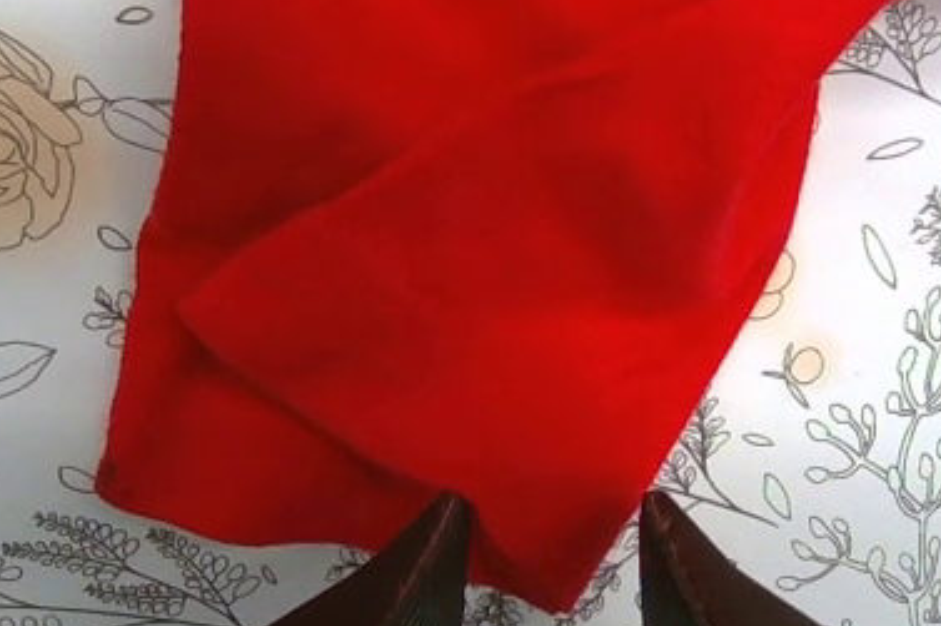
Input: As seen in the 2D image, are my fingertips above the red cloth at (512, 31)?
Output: no
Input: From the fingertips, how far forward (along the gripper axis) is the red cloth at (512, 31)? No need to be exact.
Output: 0.05 meters
